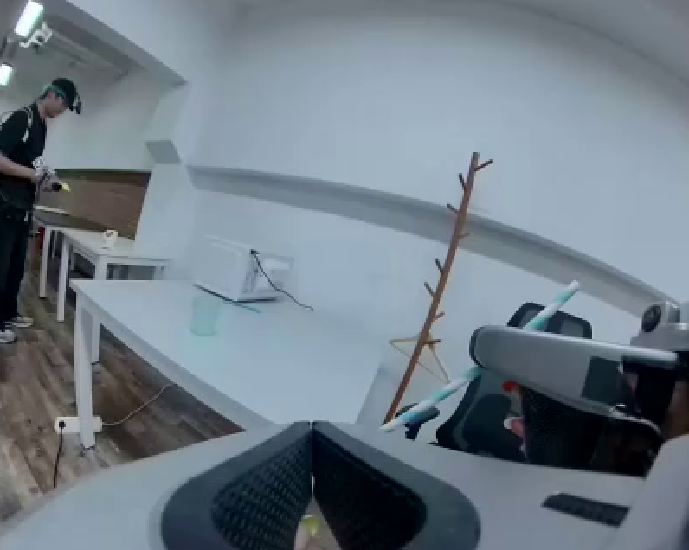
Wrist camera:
Question: I'd like the distance from the camera to point (238, 218). Answer in feet.
Answer: 5.7

Question: Taking point (520, 147) as the closer one, how much farther is point (170, 82), in feet?
Answer: 1.1

Question: Can you see whether point (212, 230) or point (450, 177) is farther from the camera?
Answer: point (212, 230)

Question: I need to know if point (68, 357) is closer than 7.3 feet to the camera. Write 1 for yes and 0 for no.
Answer: 1

Question: Please report the distance between the lens and point (352, 204). Answer in feet.
Answer: 5.0

